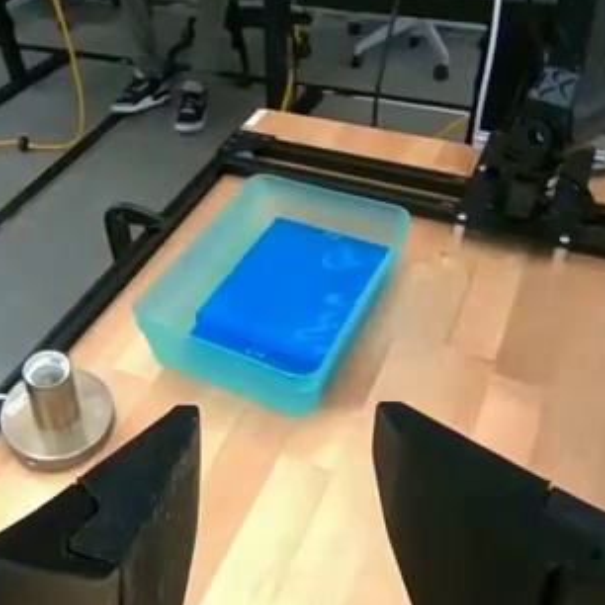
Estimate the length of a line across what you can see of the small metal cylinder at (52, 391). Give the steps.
Physical size ≈ 6.8 cm
Endpoints: (42, 351), (61, 428)
Size in the image = √((61 − 42)² + (428 − 351)²) = 79 px
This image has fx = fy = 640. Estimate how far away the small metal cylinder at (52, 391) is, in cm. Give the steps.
Depth = focal length × physical size / size in the image = 640 × 6.8 / 79 = 55.1 cm
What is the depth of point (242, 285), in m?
0.640
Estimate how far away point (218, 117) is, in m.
2.682
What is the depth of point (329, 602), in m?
0.458
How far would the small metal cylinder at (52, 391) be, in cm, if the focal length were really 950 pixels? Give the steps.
Depth = focal length × physical size / size in the image = 950 × 6.8 / 79 = 81.8 cm
